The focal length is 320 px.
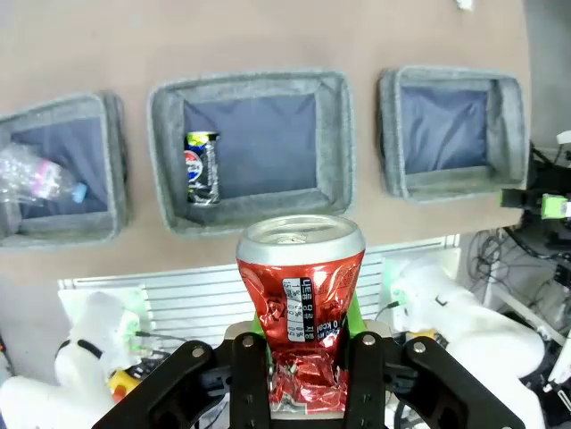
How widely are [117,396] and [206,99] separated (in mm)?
783

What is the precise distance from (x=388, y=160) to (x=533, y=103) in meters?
1.903

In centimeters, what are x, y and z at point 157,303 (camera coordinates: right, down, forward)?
(-31.5, 20.1, 71.9)

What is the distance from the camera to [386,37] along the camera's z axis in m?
0.481

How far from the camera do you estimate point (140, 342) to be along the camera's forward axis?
69.8cm

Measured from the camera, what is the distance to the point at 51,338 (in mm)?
1477

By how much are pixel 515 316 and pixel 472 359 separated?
81.08 inches

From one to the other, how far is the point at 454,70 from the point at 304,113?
264 mm

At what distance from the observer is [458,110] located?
0.535m

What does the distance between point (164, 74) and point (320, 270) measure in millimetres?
468

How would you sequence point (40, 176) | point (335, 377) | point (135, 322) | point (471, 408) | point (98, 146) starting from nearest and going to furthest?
point (471, 408), point (335, 377), point (40, 176), point (98, 146), point (135, 322)

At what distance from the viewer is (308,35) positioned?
1.522 feet

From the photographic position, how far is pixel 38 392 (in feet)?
1.218

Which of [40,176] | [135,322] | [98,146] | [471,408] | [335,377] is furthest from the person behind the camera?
[135,322]

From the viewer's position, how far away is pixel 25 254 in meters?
0.489

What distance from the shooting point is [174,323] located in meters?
0.742

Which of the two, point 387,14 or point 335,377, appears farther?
point 387,14

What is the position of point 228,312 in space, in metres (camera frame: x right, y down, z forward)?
(-0.144, 0.225, 0.758)

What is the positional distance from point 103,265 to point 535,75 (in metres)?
2.434

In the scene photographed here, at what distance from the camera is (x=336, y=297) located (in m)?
0.110

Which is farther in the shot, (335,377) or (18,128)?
(18,128)

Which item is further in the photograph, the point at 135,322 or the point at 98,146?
the point at 135,322

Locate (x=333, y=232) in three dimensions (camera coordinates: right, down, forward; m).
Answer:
(0.017, 0.005, 0.118)
